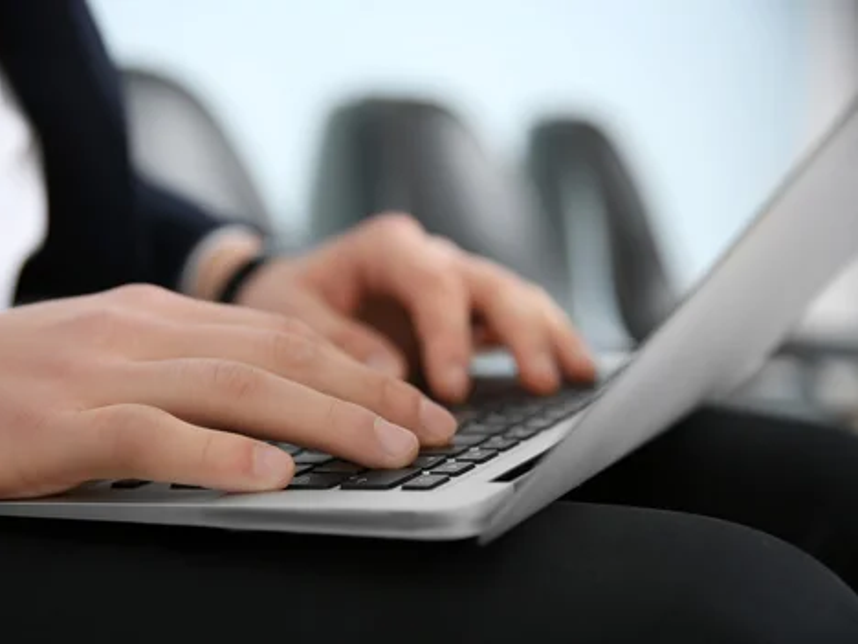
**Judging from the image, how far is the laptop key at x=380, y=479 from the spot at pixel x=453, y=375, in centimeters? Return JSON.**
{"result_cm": 29}

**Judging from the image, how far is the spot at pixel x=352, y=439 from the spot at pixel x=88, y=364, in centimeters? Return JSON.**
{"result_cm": 11}

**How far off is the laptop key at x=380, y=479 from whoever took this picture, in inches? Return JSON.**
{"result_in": 24}

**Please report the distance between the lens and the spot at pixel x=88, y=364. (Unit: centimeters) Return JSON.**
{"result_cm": 68}

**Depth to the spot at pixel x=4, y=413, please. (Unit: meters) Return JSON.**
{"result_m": 0.65}

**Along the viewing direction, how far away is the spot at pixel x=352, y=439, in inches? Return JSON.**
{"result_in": 25}

